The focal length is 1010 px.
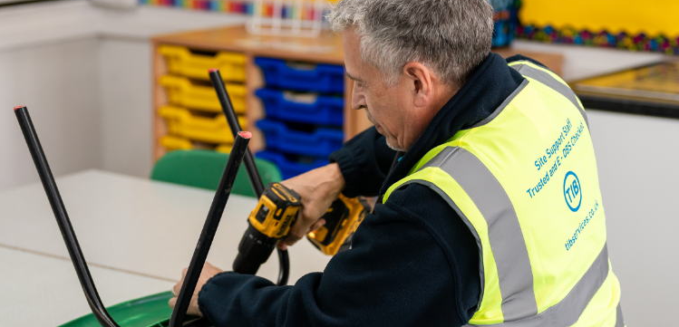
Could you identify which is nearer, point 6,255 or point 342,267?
point 342,267

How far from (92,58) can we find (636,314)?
2620 millimetres

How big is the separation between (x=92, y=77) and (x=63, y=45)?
0.74 feet

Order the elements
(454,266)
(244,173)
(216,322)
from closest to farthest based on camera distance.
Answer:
(454,266), (216,322), (244,173)

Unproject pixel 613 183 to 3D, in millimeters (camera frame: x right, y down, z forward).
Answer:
(735, 54, 2705)

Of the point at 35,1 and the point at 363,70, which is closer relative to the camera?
the point at 363,70

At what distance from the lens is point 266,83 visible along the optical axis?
344 centimetres

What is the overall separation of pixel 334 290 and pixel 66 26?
3187 mm

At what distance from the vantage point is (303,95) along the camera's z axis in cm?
337

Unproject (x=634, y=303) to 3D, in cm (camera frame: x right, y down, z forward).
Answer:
(80, 38, 274)

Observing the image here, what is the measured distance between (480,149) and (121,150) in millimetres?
3391

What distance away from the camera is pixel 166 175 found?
255 centimetres

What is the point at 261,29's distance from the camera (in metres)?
3.79

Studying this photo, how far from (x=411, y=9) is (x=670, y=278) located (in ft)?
5.50

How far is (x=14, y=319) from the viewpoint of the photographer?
169cm

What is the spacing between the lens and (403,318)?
48.7 inches

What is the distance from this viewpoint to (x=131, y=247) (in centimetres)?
206

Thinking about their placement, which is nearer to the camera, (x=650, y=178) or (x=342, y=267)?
(x=342, y=267)

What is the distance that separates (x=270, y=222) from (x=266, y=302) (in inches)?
10.1

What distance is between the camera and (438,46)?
50.6 inches

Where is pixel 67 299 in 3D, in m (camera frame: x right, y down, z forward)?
(-0.48, 0.24, 1.79)

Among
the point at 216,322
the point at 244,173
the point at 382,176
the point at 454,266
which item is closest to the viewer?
the point at 454,266

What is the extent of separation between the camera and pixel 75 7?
424cm
